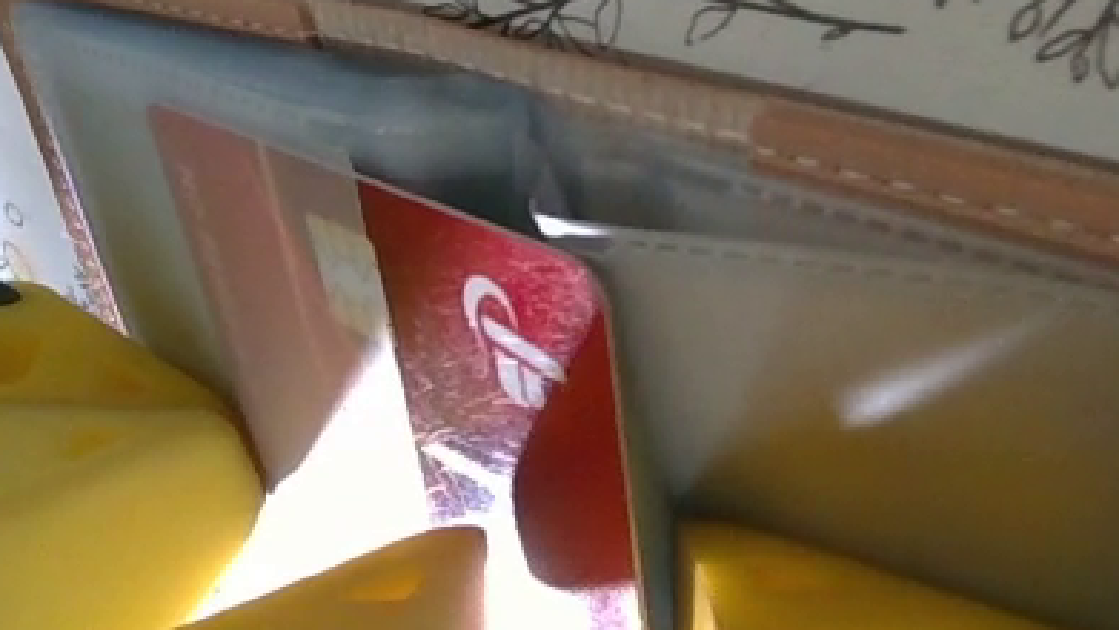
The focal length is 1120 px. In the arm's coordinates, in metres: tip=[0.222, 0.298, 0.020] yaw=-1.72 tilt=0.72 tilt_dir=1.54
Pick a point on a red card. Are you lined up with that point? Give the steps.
Red card: pixel (542, 425)
Where the gripper would land, going straight down: (586, 577)
Gap right in the picture ≈ -0.004 m
Gap up in the picture ≈ 0.016 m
Picture right, in the arm's axes = (cos(yaw), sin(yaw)) = (cos(-1.72), sin(-1.72)) = (-0.149, -0.989)
Picture up, in the arm's axes = (-sin(yaw), cos(yaw)) = (0.989, -0.149)
Move = gap right * picture right + gap up * picture up = -0.004 * (-0.149, -0.989) + 0.016 * (0.989, -0.149) = (0.016, 0.002) m
New position = tip + move = (0.222, 0.298) + (0.016, 0.002) = (0.238, 0.300) m
Length of the move = sqrt(0.016^2 + 0.002^2) = 0.016 m
Lined up (within 0.02 m)? 0.016 < 0.02, so yes
